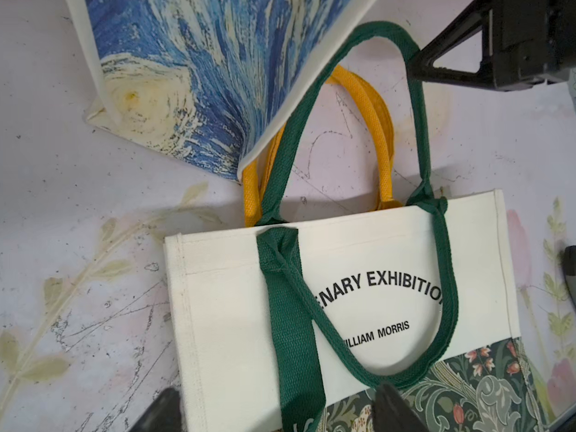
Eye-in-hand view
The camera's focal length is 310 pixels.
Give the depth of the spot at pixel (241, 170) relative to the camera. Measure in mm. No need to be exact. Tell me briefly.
It's roughly 274 mm from the lens.
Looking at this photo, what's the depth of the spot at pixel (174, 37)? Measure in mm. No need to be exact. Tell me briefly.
Roughly 194 mm.
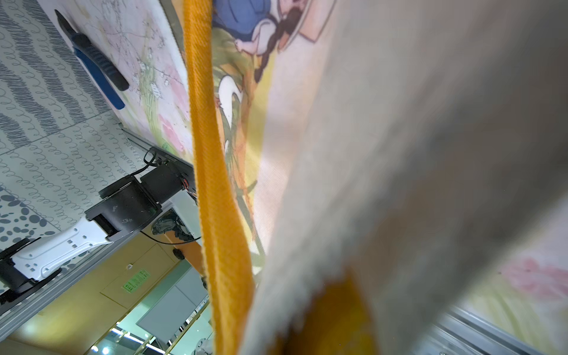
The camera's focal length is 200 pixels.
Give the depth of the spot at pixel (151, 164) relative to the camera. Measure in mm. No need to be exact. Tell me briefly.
It's roughly 462 mm from the lens.
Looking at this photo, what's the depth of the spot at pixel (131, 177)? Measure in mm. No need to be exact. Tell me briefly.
Roughly 362 mm.
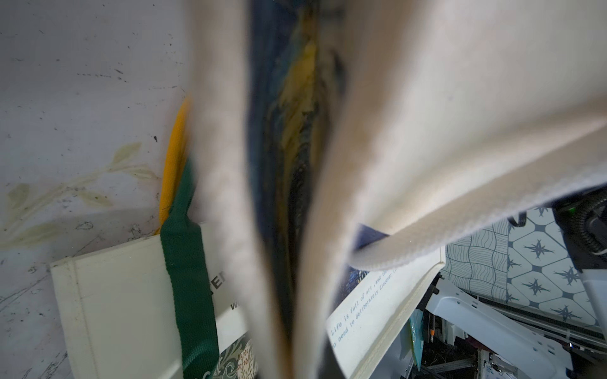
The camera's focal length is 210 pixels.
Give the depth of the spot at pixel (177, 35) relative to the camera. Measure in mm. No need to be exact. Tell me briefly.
It's roughly 235 mm from the lens.
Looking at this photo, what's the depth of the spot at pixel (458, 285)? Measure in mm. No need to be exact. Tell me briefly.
Roughly 728 mm.
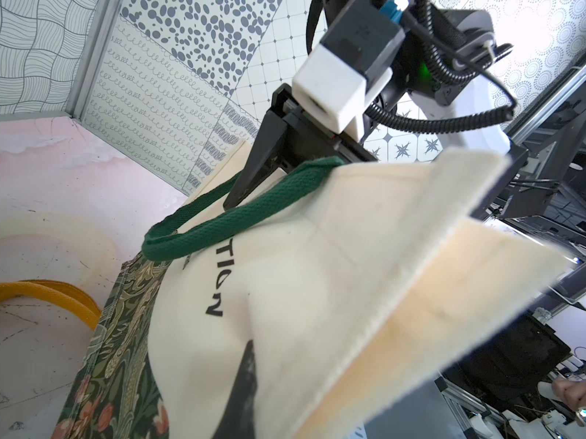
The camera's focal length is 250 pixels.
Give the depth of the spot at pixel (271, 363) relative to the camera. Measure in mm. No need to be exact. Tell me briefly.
It's roughly 76 mm from the lens.
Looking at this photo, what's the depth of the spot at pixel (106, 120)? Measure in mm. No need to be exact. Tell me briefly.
Roughly 632 mm.
